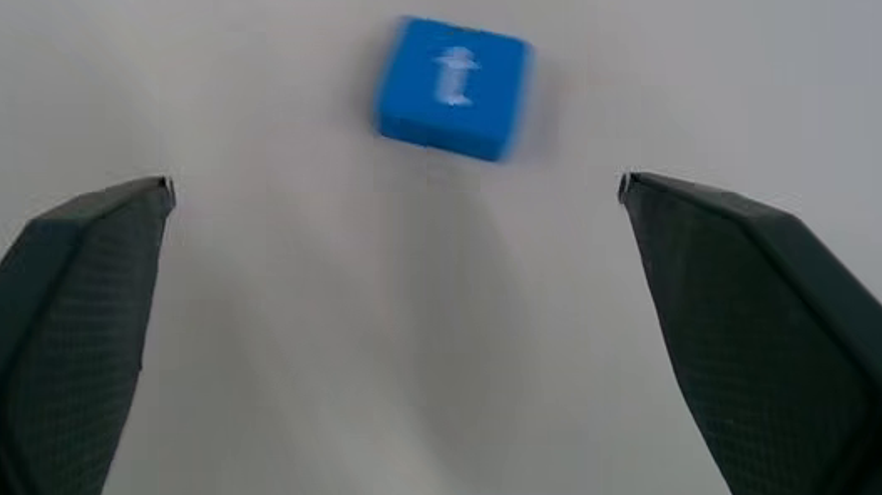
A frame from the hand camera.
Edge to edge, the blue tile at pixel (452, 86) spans 3.1 centimetres.
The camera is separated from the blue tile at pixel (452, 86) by 15.0 centimetres.
